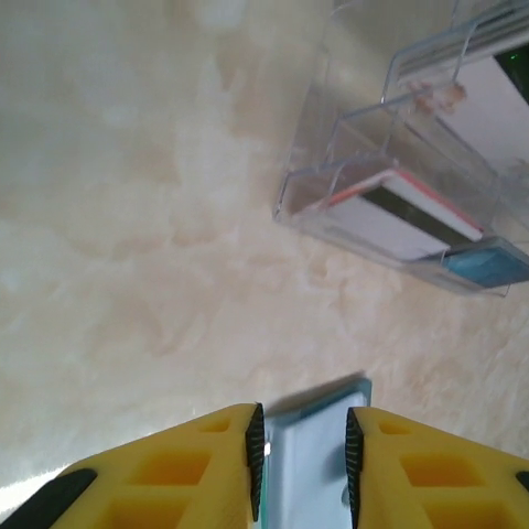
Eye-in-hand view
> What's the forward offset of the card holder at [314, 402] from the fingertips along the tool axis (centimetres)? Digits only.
10.9
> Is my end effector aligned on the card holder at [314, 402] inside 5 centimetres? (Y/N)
N.
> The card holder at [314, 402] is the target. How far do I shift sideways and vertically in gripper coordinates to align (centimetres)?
right by 0.5 and down by 9.6
